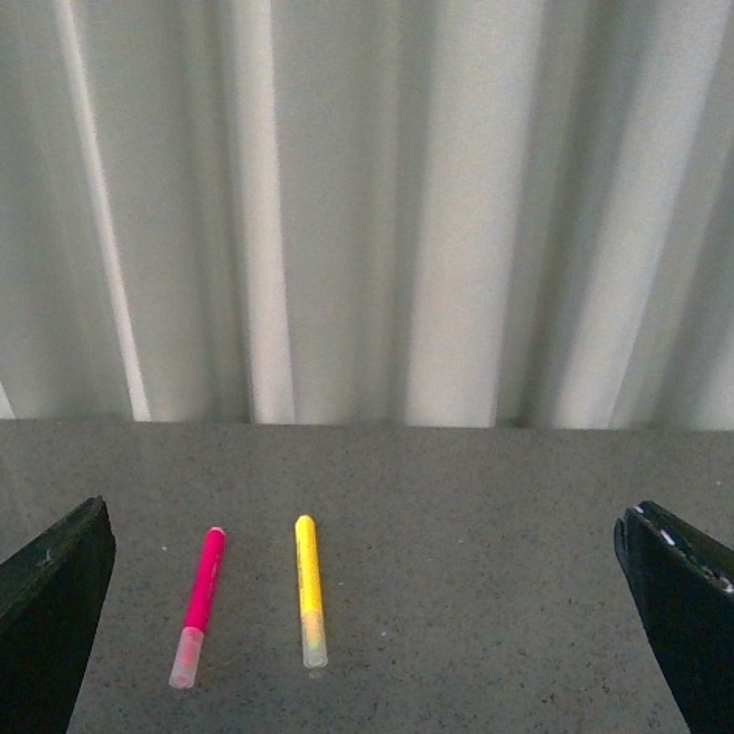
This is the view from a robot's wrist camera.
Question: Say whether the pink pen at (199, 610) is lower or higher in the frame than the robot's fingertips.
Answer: lower

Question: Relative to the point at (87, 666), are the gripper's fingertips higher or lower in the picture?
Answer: higher

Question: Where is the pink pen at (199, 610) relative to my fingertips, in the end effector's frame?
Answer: left by 8.2 centimeters, then down by 28.3 centimeters, then forward by 21.6 centimeters

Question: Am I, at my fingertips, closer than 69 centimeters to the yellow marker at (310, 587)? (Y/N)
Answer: Y

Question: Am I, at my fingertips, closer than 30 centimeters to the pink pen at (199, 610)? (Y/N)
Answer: N

